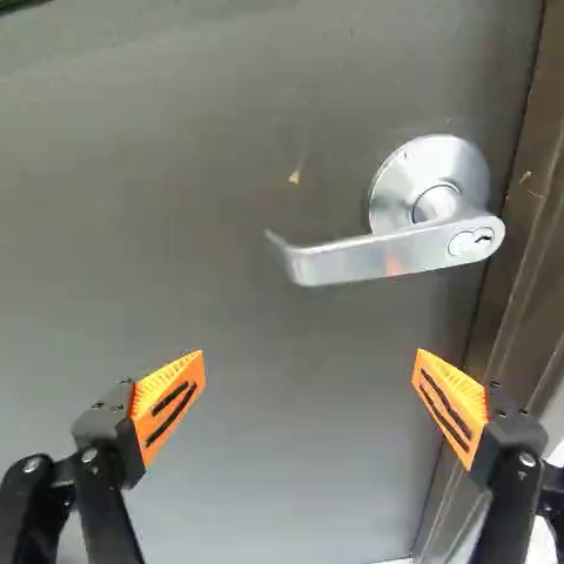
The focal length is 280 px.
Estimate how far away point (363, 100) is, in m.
0.169
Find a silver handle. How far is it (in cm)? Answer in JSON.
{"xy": [431, 223], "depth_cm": 15.1}
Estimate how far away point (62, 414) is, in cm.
29.6
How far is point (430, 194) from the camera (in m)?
0.183
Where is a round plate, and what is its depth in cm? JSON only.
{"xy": [429, 161], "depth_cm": 18.2}
